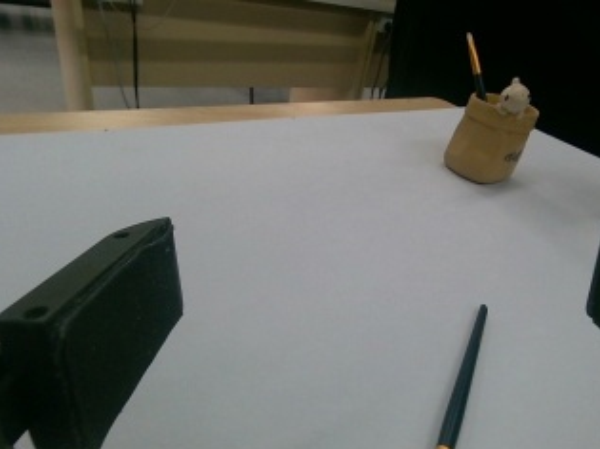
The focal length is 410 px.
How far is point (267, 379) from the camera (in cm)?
19.3
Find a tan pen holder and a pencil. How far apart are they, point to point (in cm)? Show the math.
Tan pen holder: pixel (490, 136), depth ≈ 41.1 cm
Pencil: pixel (458, 406), depth ≈ 19.3 cm
Gap in the image plane ≈ 19.9 cm
Depth gap = 41.1 − 19.3 = 21.8 cm
Straight-line distance = √(gap in the image plane² + depth gap²) = √(19.9² + 21.8²) = 29.5 cm
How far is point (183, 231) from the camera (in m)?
0.272
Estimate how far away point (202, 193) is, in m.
0.315
